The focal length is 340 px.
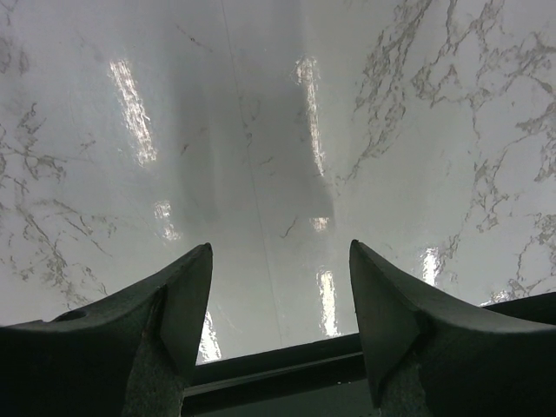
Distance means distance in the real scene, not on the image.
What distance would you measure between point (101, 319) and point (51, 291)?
11.8cm

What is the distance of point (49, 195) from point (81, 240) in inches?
0.92

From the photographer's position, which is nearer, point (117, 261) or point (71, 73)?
point (71, 73)

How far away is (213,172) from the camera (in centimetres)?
14.9

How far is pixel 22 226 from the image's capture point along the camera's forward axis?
5.79 inches

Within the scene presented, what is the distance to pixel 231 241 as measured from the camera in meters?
0.165

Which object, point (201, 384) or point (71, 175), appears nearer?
point (71, 175)

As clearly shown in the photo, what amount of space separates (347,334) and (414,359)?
0.134 meters

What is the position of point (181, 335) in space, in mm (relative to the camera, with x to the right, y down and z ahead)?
(-31, 39, 104)

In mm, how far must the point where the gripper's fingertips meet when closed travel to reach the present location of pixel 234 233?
27

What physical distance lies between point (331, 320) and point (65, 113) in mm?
165

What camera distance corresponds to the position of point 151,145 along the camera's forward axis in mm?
141

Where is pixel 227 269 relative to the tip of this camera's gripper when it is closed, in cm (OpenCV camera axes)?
(-2.6, 1.2, 2.2)

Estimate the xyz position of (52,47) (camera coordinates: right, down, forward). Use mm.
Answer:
(-83, -58, 121)

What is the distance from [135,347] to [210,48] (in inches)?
4.22

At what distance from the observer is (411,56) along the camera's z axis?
141 millimetres

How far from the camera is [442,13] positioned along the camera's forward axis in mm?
135

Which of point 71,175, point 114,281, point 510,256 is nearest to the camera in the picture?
point 71,175

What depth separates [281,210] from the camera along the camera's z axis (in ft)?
0.531

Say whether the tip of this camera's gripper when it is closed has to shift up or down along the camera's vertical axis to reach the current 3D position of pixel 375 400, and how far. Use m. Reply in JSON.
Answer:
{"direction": "down", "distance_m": 0.044}

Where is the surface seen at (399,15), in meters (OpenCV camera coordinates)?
(0.046, -0.077, 0.133)

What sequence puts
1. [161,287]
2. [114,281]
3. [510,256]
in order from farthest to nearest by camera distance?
[510,256] > [114,281] > [161,287]

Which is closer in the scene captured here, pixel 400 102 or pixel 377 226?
pixel 400 102

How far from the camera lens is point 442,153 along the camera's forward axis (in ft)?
0.529

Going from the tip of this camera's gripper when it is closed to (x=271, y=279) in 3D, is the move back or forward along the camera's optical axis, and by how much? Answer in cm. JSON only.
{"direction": "forward", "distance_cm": 2.9}

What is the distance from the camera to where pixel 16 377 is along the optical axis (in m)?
0.045

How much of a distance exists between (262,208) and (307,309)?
0.224ft
